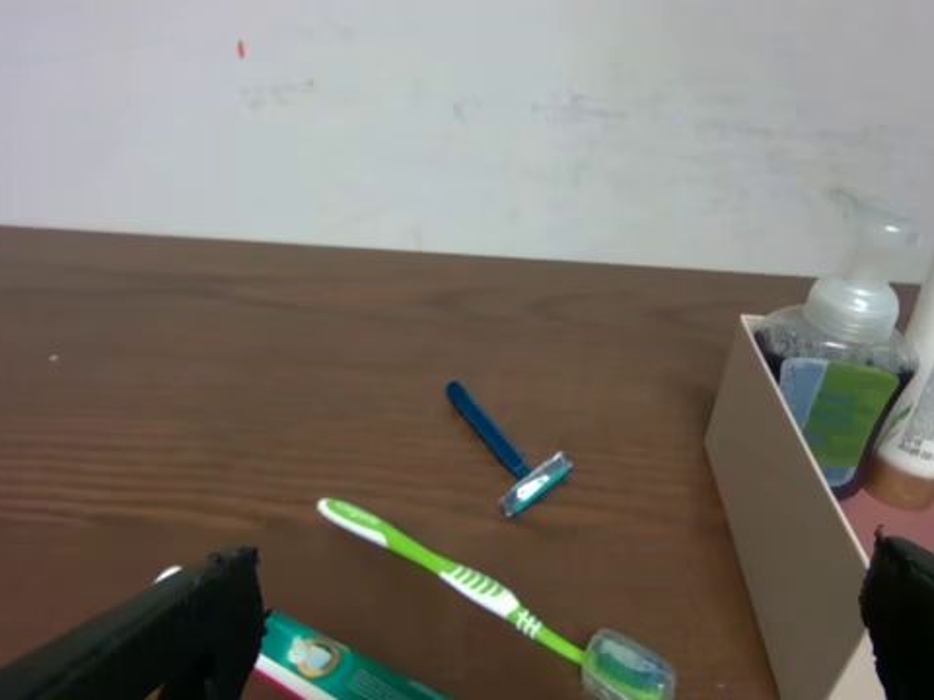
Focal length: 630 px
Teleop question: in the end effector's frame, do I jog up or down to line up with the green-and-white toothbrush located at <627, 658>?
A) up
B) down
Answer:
B
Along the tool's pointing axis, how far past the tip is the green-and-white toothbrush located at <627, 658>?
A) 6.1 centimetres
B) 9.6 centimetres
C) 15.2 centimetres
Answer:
B
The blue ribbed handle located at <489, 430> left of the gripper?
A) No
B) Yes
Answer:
B
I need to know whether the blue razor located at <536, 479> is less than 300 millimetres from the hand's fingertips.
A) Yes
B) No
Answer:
A
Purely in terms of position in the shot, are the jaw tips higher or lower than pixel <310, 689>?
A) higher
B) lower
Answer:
A
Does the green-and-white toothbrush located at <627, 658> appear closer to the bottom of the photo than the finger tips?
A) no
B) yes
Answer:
B
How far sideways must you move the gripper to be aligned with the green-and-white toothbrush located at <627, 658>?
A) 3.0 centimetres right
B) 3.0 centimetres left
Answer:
A
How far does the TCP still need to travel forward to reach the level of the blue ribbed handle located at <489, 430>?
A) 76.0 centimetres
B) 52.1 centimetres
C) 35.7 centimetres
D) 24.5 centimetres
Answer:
D
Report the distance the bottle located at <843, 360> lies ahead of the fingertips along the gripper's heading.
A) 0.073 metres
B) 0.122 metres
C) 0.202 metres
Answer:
C
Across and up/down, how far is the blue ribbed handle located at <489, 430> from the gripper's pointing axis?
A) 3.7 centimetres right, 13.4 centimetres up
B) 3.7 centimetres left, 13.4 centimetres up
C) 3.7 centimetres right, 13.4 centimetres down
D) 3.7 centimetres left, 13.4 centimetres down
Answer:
D
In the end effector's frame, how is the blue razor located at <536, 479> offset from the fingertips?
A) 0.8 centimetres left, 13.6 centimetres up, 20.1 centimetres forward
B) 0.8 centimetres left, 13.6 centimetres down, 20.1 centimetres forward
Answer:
B
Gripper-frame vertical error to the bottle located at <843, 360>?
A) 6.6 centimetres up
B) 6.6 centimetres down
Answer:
B
